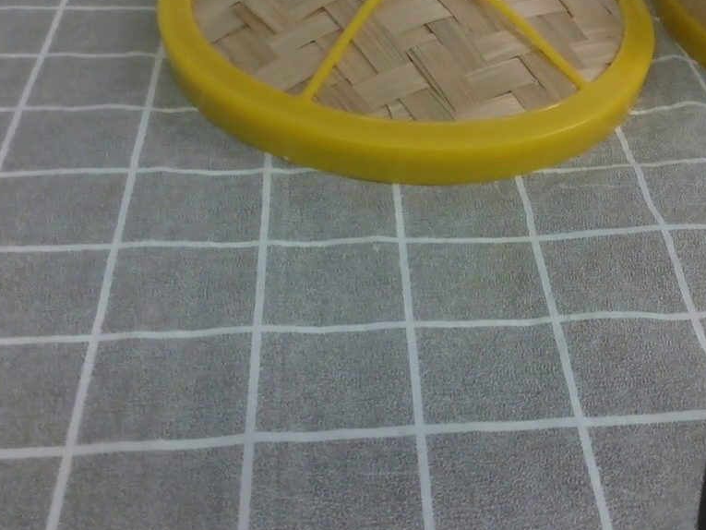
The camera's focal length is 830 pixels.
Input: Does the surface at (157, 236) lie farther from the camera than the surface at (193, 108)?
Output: No.
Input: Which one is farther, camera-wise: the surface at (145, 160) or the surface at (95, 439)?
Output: The surface at (145, 160).
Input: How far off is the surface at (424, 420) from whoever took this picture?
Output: 0.24 m.
